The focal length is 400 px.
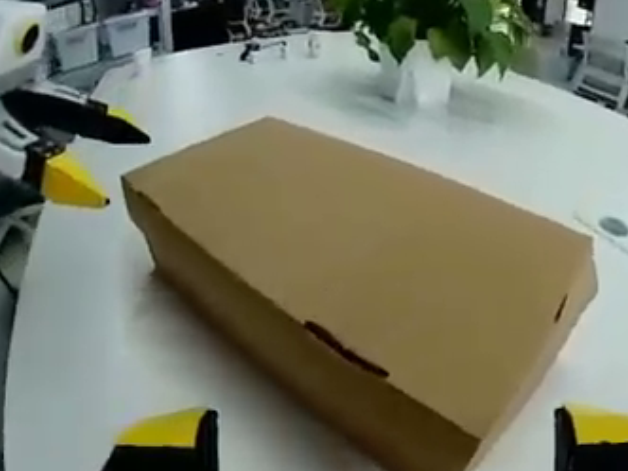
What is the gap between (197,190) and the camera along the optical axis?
258 mm

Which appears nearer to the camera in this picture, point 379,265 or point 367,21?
point 379,265

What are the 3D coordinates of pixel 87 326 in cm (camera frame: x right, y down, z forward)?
(-18.8, 7.2, 28.4)

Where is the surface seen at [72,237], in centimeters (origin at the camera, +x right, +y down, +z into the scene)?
(-27.6, 0.1, 39.3)

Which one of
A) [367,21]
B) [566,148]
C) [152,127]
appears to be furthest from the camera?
[152,127]

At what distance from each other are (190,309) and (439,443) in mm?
220

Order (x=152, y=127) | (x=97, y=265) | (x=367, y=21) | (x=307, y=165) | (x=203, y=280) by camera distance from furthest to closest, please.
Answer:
(x=152, y=127), (x=367, y=21), (x=97, y=265), (x=307, y=165), (x=203, y=280)

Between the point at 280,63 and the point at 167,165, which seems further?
the point at 280,63

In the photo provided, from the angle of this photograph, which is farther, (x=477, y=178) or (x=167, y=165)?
(x=477, y=178)

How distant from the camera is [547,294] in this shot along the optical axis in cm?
15.9

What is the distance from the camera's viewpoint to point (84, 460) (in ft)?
0.621

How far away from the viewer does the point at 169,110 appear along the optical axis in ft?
2.495

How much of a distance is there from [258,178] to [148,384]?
15.8cm

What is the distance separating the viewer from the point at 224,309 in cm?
23.3

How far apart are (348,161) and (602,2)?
587.3cm

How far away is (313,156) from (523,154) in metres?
0.381

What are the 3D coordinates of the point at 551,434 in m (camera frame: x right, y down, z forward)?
(0.136, 0.120, 0.184)

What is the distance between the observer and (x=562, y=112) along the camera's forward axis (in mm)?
702

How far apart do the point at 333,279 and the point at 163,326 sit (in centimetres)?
16.9

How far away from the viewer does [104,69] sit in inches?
73.62

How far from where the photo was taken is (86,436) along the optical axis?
0.669 feet

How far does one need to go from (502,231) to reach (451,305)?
0.068 m

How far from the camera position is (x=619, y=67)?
7.312 feet
